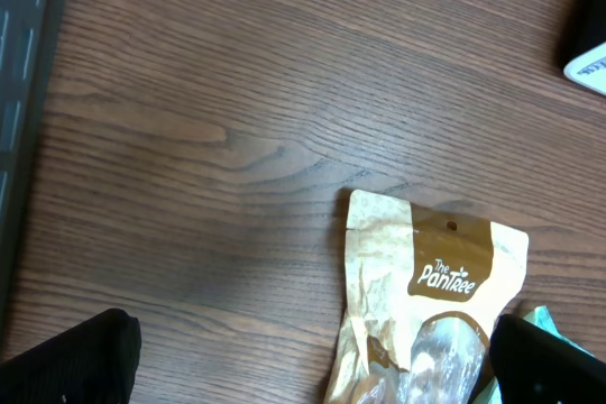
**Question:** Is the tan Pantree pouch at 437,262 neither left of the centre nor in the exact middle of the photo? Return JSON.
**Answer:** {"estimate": "yes"}

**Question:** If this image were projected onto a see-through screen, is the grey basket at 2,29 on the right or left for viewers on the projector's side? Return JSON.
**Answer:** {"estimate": "left"}

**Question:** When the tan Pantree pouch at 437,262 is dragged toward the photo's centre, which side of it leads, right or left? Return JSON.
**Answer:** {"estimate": "left"}

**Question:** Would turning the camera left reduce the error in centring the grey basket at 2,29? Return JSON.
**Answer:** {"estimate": "yes"}

